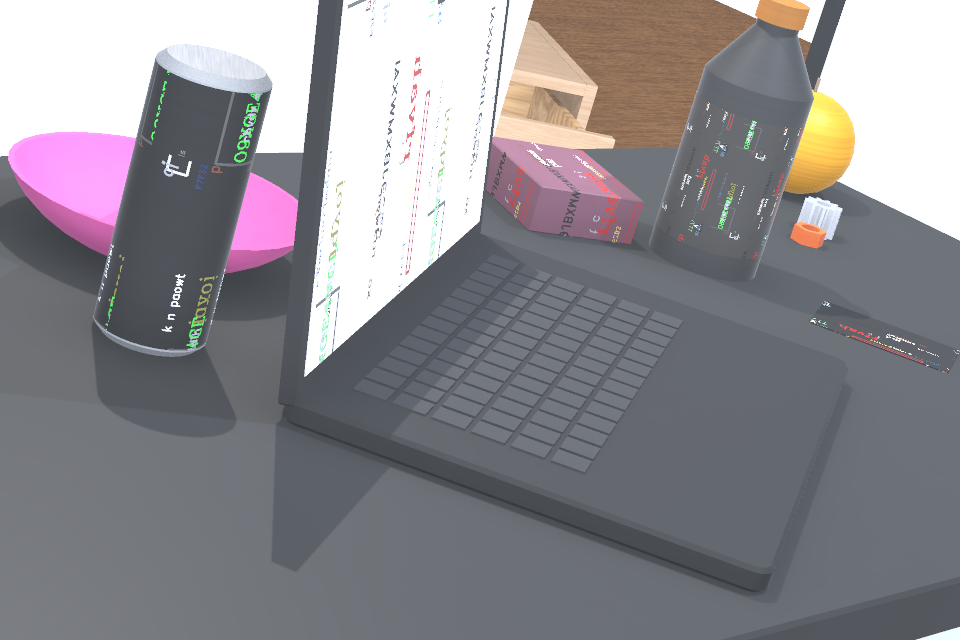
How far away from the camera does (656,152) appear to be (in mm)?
1712

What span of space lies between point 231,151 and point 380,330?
5.79 inches

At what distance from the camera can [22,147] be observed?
1228mm

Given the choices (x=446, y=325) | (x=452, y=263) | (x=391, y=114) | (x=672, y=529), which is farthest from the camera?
(x=452, y=263)

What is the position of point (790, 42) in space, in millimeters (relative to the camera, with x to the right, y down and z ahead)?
(183, -164, 1434)

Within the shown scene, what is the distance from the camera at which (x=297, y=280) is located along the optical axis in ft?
3.44

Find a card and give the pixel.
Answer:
[885,336]

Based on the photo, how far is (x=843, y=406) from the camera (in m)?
1.30

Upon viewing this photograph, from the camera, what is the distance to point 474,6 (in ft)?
4.11

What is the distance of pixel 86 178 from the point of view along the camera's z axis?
4.154ft

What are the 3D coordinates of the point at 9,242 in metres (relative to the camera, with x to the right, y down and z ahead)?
(-0.229, -0.038, 1.183)

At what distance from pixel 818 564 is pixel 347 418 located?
22.1cm

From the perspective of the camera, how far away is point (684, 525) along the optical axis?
1.05 meters

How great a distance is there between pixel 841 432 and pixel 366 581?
397 mm

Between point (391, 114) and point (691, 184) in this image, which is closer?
point (391, 114)

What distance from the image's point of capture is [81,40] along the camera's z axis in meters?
1.66

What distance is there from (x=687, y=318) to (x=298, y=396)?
1.082 feet

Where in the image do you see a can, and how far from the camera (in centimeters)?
(182, 199), 106.9 centimeters

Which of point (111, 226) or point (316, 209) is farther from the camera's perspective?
point (111, 226)
